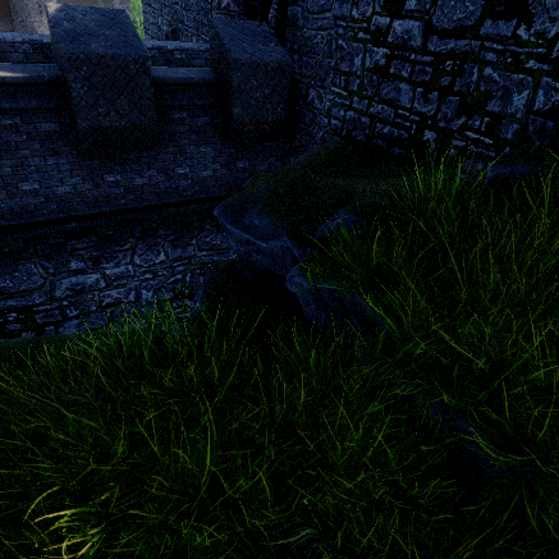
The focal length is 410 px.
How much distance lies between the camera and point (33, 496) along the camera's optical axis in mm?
3080

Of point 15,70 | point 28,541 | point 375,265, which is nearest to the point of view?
point 28,541

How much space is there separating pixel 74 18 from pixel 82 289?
5.76m

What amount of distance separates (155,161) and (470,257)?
7.60 meters

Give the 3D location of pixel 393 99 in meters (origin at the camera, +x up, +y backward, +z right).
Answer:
(3.27, -7.54, 2.11)

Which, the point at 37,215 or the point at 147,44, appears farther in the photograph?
the point at 147,44

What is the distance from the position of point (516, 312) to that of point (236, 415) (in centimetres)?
249

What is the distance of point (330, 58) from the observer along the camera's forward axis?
874 cm

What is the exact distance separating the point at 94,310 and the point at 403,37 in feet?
30.6

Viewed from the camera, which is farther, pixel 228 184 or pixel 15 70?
pixel 228 184

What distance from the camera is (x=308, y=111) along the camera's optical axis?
9791 millimetres

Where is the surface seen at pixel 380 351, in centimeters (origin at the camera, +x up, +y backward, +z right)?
(-71, -390, 99)

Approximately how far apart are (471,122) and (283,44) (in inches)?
219

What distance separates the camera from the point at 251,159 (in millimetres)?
10318

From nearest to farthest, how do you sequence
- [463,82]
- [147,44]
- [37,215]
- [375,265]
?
[375,265] < [463,82] < [37,215] < [147,44]

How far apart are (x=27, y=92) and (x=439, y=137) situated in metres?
7.09

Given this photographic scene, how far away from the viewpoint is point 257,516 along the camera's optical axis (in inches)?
128

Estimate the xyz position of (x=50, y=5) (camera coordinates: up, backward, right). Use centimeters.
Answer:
(465, -747, -388)

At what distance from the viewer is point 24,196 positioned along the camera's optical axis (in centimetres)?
826

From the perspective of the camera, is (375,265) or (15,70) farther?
(15,70)

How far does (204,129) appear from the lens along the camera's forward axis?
9.33 metres

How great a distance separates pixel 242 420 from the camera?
10.6ft

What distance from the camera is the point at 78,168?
27.8 ft
